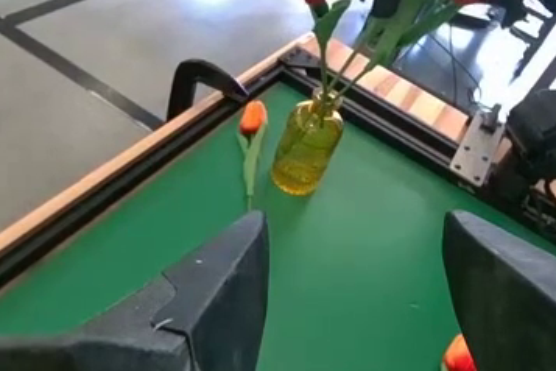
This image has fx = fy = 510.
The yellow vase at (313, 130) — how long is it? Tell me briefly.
0.125 metres.

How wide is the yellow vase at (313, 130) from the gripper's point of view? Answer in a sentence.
I'd put it at 0.060 metres.

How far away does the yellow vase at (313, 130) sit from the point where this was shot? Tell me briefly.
0.552 metres from the camera.

